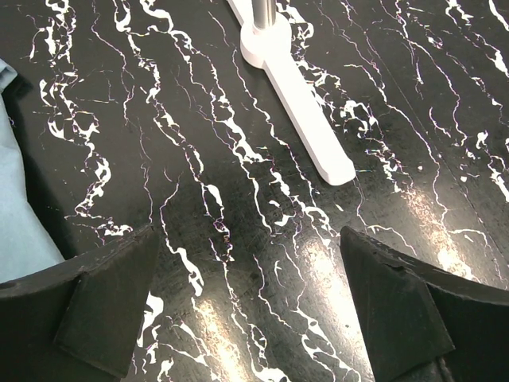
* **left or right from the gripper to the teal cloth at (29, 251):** Left.
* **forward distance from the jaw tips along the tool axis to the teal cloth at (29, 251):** 6.5 centimetres.
